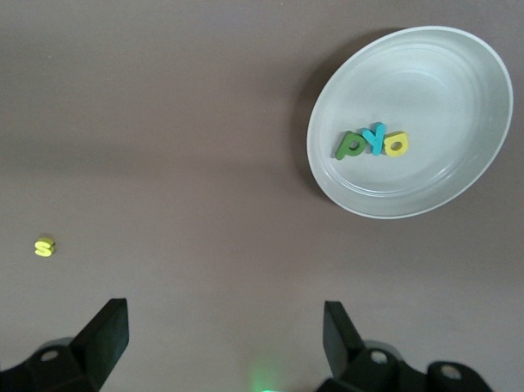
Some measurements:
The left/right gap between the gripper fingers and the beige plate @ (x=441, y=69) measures 7.6 inches right.
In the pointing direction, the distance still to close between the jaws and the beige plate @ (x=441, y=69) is 6.6 inches.
